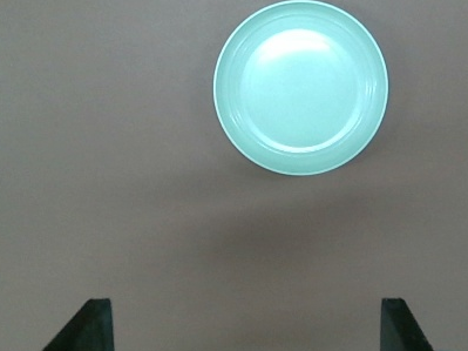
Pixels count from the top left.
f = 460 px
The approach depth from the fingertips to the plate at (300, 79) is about 37.4 centimeters.
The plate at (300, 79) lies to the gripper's right.
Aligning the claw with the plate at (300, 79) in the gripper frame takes 3.7 centimeters to the right and 9.6 centimeters up.
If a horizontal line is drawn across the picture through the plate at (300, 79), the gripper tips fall below it.
